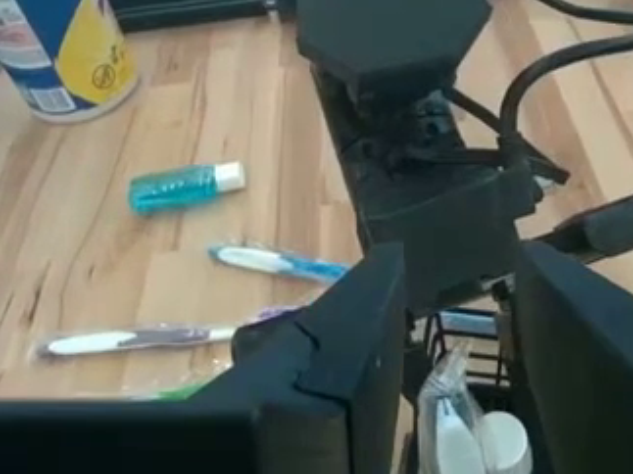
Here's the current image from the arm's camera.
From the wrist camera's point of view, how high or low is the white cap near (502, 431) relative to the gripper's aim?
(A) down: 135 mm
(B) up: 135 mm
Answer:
A
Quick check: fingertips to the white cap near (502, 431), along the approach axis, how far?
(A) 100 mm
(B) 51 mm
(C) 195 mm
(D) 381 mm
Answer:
A
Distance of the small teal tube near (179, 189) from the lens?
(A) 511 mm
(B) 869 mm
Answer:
A
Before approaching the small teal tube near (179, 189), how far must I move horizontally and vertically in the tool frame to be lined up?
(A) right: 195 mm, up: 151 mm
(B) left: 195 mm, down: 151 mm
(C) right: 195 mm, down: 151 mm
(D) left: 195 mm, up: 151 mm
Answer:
B
